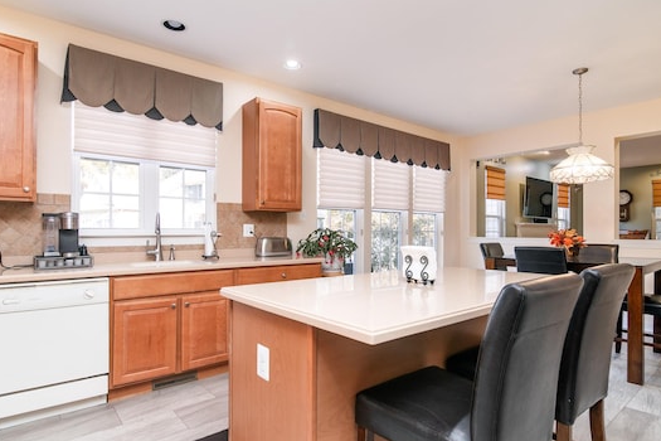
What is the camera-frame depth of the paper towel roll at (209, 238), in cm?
335.0
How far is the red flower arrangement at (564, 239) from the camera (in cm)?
347.7
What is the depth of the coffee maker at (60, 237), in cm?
268.4
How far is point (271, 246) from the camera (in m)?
3.677
